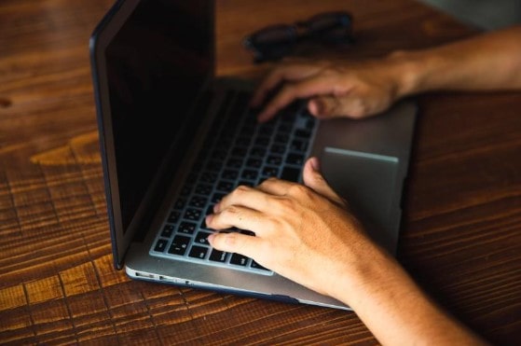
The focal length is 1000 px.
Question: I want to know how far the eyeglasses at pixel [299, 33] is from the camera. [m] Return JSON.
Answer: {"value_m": 1.331}

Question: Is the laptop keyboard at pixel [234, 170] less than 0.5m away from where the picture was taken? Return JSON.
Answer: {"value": false}

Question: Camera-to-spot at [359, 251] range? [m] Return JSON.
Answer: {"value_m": 0.947}

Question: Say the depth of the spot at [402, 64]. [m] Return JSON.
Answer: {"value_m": 1.197}

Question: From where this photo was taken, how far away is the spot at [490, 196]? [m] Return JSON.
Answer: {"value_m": 1.066}

